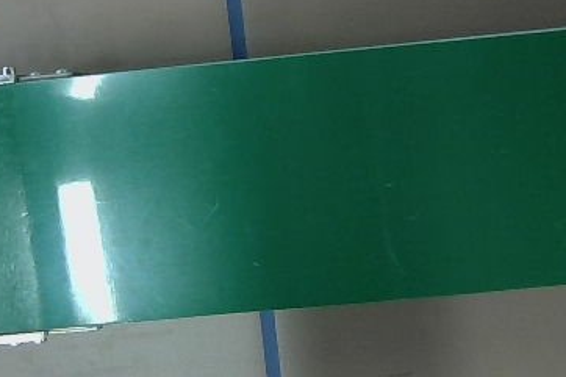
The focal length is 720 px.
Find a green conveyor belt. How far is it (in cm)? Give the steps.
Pixel: (546, 157)
Opposite edges: (308, 55), (332, 304)
Apparent size = sqrt((332 - 308)^2 + (304 - 55)^2) = 250 px
True size: about 15.1 cm
Distance = focal length * true size / apparent size = 720 * 15.1 / 250 = 43.5 cm
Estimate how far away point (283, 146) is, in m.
0.433
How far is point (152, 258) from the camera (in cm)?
43.9
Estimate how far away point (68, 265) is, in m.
0.440
